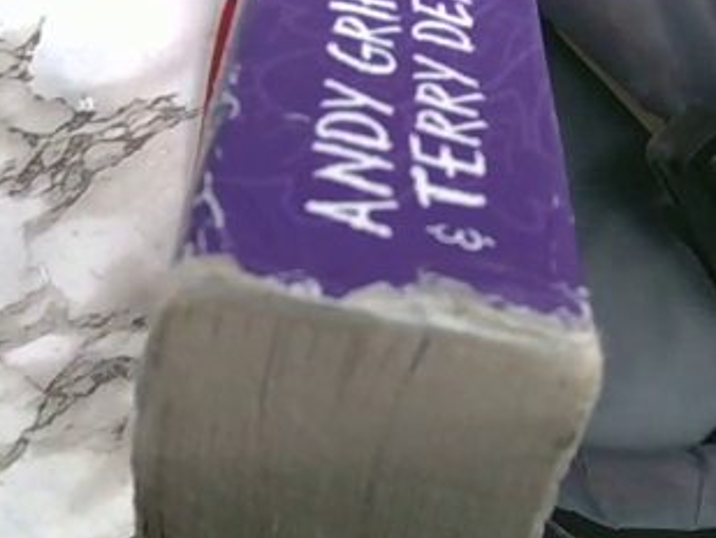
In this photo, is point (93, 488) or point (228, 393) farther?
point (93, 488)

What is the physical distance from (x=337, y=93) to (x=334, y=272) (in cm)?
2.1

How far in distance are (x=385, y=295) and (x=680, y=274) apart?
0.389m

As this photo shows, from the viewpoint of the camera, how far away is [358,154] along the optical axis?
0.227ft

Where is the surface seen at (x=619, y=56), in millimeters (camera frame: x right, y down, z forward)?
(96, -77, 364)

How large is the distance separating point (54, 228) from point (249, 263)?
0.293m

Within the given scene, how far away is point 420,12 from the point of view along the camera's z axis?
8.9 centimetres

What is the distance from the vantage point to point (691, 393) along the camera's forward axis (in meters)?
0.418

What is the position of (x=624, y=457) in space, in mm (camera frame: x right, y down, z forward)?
(104, 73, 381)

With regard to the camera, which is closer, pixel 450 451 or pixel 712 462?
pixel 450 451

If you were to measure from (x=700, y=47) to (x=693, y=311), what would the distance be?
0.115 meters

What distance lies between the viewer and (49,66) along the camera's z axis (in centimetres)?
34.3

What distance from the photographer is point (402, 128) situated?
0.239 feet

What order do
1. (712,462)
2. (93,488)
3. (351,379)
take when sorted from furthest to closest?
(712,462), (93,488), (351,379)

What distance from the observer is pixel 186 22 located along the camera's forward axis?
36.6cm

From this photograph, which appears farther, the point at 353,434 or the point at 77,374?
the point at 77,374

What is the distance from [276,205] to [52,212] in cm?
29.0

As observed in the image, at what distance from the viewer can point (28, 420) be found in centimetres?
32.3

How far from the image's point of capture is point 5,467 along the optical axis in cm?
31.7

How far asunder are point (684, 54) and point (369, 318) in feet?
1.120

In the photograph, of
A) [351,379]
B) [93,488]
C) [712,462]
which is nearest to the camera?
[351,379]

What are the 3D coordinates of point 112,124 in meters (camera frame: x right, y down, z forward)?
(-0.083, -0.049, 0.349)

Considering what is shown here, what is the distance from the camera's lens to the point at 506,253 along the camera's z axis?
63 mm
